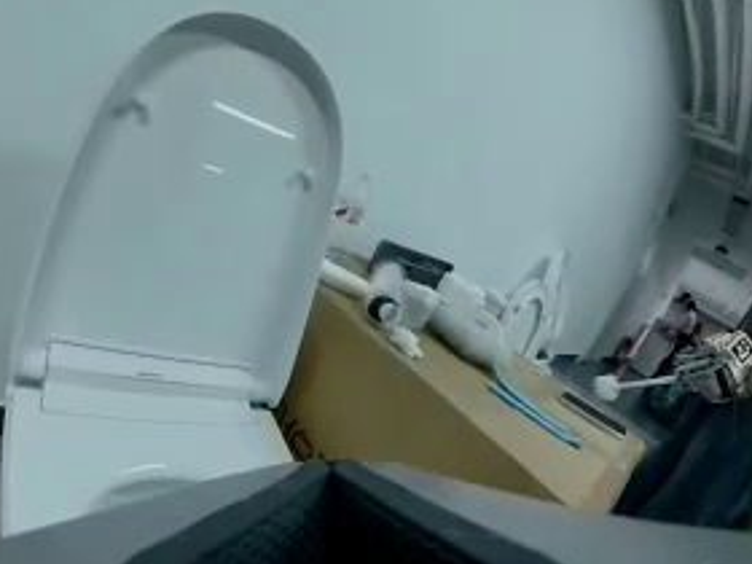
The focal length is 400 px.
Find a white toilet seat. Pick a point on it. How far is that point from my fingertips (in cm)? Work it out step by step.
Where the fingertips would meet: at (351, 451), depth: about 11.0 cm
White toilet seat: at (205, 200), depth: about 53.9 cm
Forward = object depth - fingertip depth = 53.9 - 11.0 = 42.9 cm
Right of the fingertips: about -17.0 cm
Down from the fingertips: about -14.2 cm
Total distance = sqrt(forward^2 + right^2 + down^2) = sqrt(42.9^2 + (-17.0)^2 + (-14.2)^2) = 48.3 cm
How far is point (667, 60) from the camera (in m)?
1.788
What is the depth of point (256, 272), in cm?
60.6
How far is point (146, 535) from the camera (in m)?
0.068
